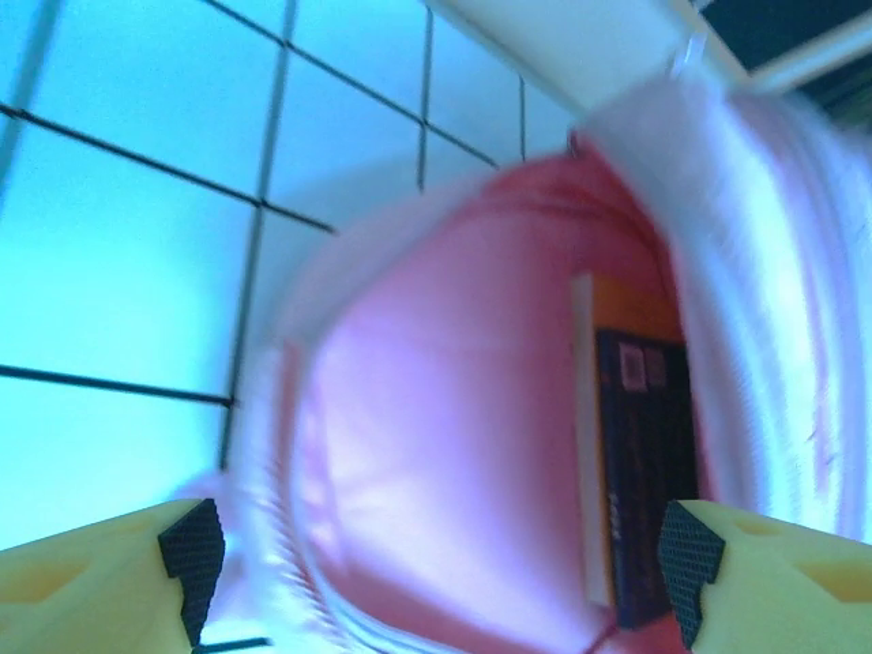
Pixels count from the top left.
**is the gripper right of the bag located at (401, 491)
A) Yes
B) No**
A

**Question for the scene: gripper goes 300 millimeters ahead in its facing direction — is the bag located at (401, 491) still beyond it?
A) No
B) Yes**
A

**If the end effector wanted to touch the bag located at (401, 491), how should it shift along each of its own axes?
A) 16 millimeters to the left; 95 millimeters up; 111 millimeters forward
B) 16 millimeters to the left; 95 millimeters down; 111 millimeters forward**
B

